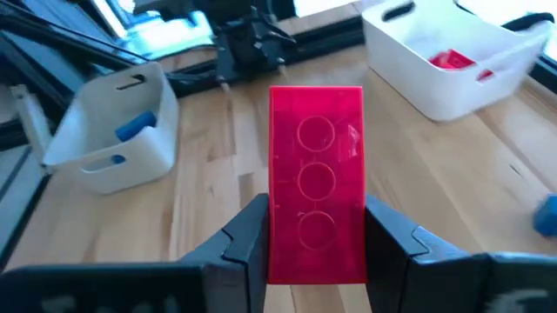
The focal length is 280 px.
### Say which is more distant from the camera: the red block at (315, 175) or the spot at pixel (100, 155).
spot at pixel (100, 155)

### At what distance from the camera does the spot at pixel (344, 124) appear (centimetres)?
9.2

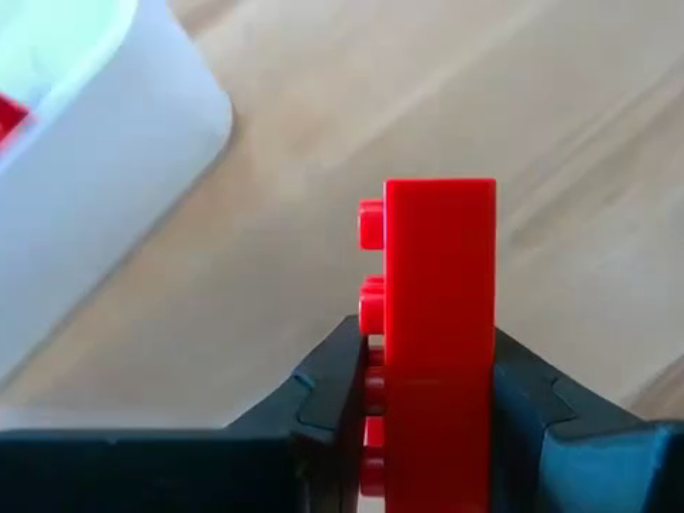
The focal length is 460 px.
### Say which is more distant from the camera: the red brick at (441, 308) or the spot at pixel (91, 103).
spot at pixel (91, 103)

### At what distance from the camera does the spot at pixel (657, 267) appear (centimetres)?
16.1

